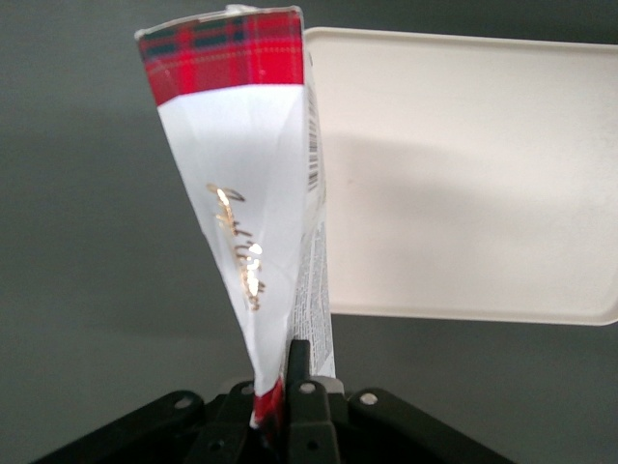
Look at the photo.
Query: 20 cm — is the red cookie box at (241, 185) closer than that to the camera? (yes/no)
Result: Yes.
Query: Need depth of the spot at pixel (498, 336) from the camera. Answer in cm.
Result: ~41 cm.
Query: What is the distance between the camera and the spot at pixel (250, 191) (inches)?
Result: ~4 in.
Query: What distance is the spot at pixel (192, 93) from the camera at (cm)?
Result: ~10 cm.
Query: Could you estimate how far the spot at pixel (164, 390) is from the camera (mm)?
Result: ~436 mm.
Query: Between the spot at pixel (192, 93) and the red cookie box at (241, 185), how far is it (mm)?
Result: ~26 mm.
